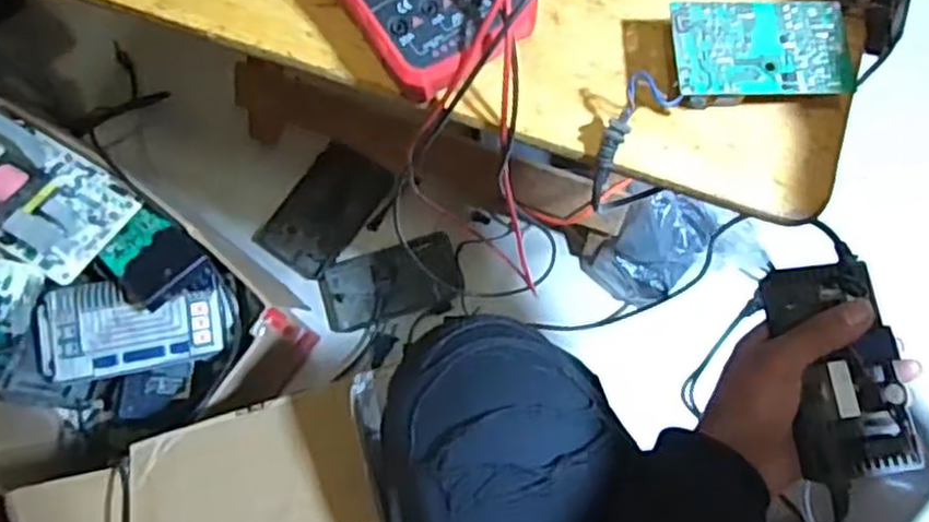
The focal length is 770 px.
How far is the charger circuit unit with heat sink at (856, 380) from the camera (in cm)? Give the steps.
Endpoints: (811, 266), (865, 478)
Physical size ≈ 13.8 cm
Size in pixels = √((865 - 811)² + (478 - 266)²) = 219 px
Depth = focal length · physical size / size in pixels = 770 · 13.8 / 219 = 48.5 cm
